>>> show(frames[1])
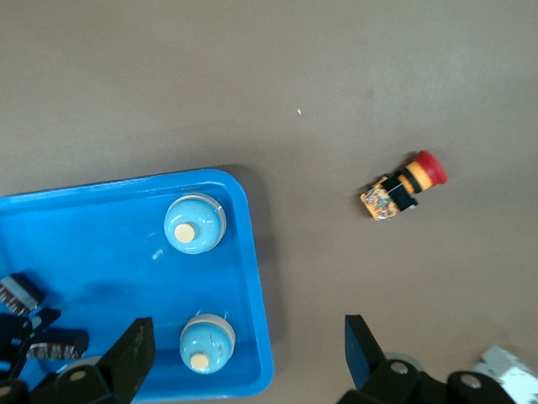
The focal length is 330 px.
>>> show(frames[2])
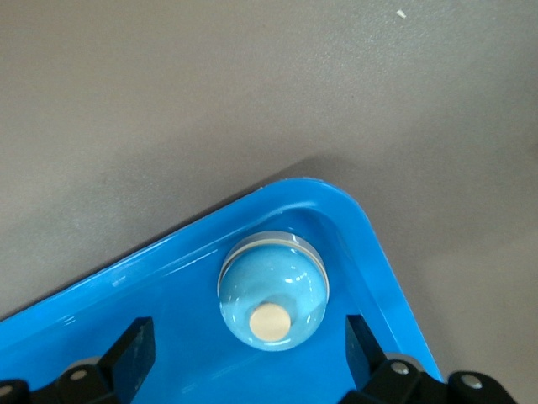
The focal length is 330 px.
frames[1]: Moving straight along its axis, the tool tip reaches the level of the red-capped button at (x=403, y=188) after 149 mm.
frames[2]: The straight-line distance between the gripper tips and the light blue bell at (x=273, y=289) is 21 mm.
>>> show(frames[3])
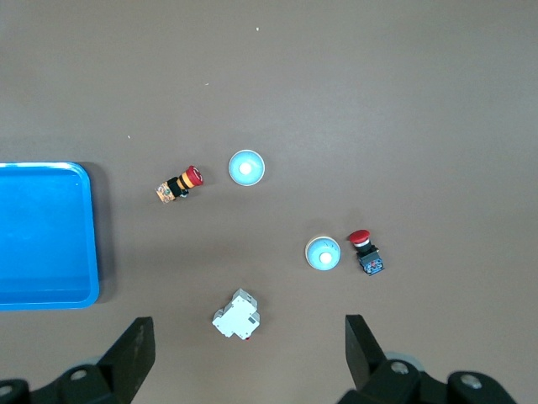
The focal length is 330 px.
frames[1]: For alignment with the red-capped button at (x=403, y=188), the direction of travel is right.
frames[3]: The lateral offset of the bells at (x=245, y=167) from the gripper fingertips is 28 mm to the left.
